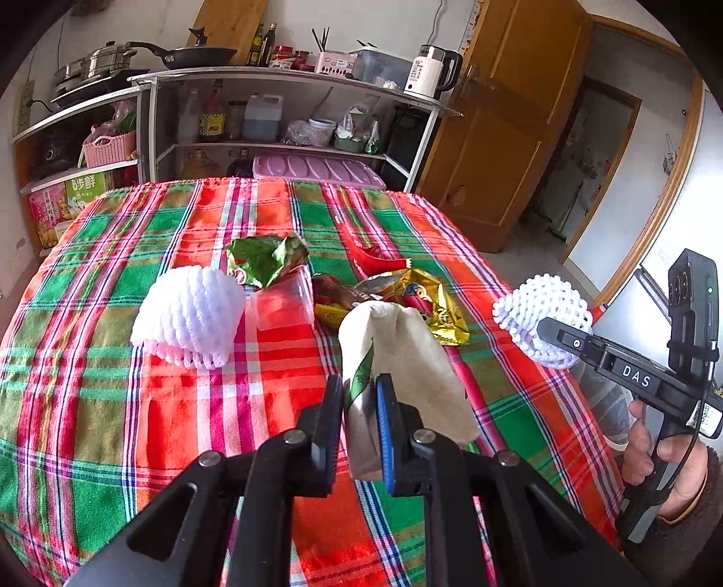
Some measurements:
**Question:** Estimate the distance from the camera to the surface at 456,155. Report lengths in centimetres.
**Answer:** Approx. 107.9 cm

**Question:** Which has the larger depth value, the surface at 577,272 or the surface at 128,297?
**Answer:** The surface at 577,272

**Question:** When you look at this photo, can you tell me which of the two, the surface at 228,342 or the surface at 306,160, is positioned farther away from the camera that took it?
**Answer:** The surface at 306,160

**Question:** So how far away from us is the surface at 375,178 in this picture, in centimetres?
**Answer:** Approx. 109.3 cm

